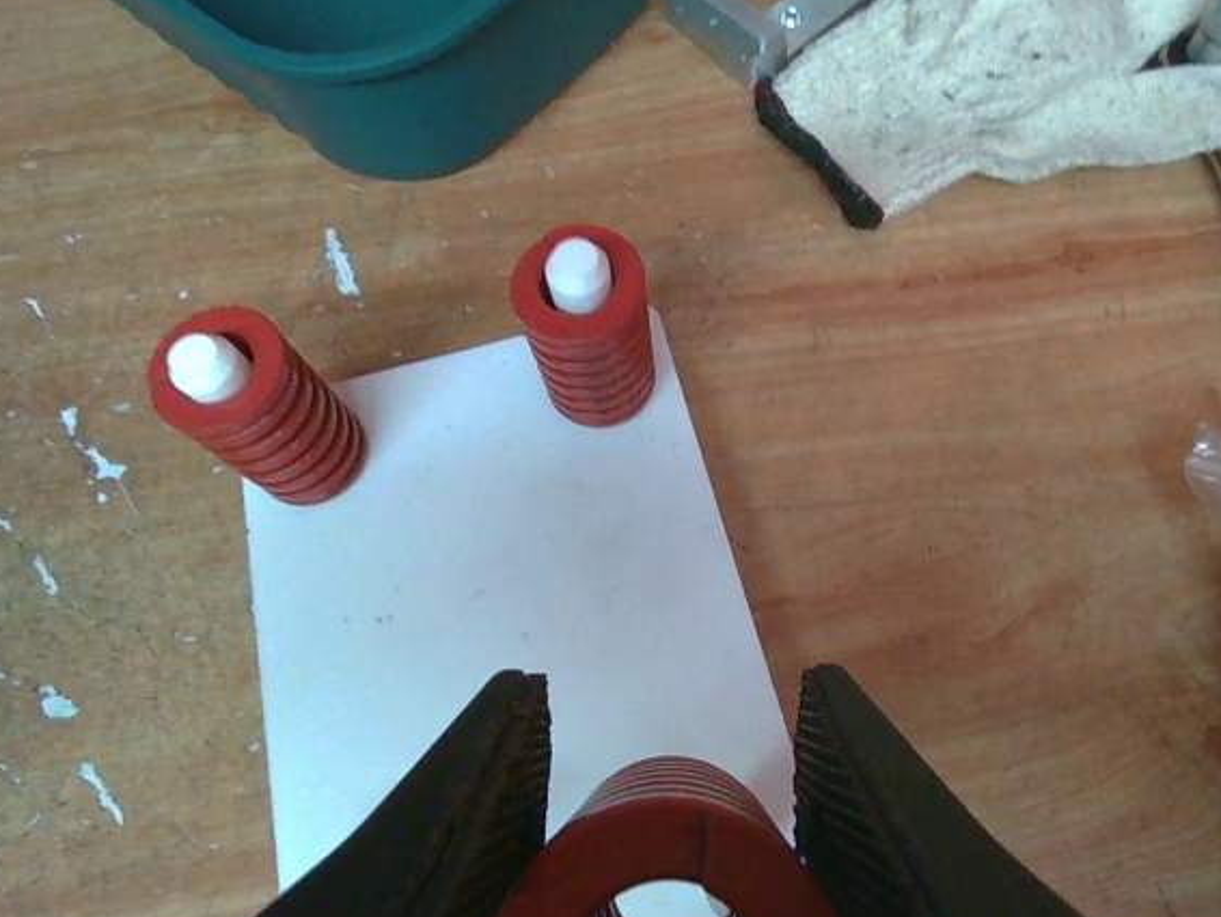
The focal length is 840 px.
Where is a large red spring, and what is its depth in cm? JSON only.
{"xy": [283, 430], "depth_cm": 18.4}
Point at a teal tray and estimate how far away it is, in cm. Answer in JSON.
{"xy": [395, 85], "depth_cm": 22.0}
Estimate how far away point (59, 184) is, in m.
0.277
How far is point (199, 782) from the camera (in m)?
0.208
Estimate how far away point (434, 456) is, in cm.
22.2
